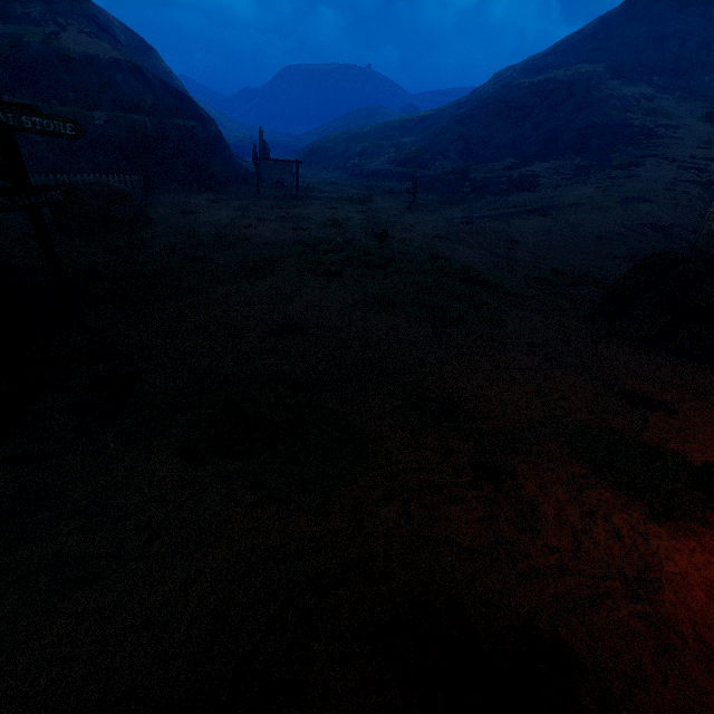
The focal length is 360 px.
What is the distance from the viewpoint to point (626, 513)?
11.7ft

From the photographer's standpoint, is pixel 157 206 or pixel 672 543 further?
pixel 157 206

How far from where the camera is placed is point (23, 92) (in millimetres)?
19375

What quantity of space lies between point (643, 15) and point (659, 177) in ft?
105

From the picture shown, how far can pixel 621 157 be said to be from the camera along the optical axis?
23.6 m

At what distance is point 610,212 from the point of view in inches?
700

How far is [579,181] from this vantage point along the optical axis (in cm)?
2317

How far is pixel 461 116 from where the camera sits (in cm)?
3834

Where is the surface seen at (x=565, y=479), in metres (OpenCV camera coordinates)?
(2.28, 1.34, 3.92)

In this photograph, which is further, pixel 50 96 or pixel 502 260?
pixel 50 96

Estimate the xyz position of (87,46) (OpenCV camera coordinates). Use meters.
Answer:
(-16.96, -19.55, 22.47)

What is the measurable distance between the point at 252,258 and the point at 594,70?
39.3 metres

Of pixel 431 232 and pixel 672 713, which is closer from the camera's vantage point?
pixel 672 713

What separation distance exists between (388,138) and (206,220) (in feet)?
155

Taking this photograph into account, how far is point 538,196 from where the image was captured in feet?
75.4

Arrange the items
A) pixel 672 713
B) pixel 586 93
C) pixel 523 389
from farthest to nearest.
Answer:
pixel 586 93, pixel 523 389, pixel 672 713

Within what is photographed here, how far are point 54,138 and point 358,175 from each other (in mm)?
28400

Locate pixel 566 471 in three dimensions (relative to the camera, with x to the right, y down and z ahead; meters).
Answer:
(2.35, 1.29, 4.02)

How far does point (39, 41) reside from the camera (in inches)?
803

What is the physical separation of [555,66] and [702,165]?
30.3 m

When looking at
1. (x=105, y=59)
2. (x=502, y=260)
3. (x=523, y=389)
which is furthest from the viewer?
(x=105, y=59)

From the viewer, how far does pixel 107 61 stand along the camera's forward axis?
21.8 metres

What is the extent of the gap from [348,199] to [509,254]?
1492 cm
